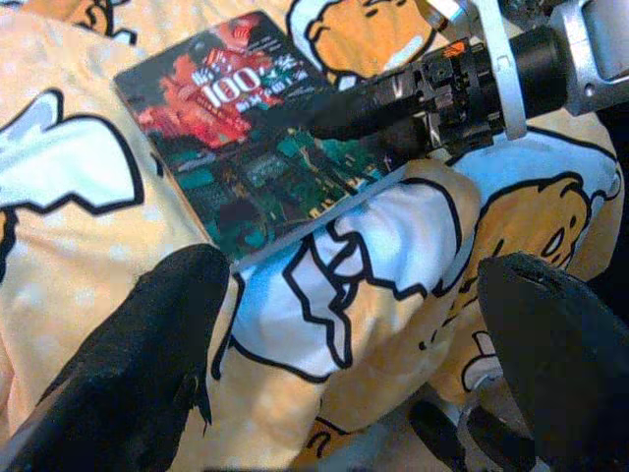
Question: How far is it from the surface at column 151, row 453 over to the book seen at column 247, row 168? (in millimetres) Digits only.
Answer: 221

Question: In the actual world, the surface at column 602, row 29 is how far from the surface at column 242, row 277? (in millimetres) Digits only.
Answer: 223

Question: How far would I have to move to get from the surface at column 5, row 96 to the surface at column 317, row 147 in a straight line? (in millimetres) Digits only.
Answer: 230

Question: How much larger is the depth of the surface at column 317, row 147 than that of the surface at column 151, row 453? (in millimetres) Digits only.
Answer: 215

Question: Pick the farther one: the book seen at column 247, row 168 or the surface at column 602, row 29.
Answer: book seen at column 247, row 168

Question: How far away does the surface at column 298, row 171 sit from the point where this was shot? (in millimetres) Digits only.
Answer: 271

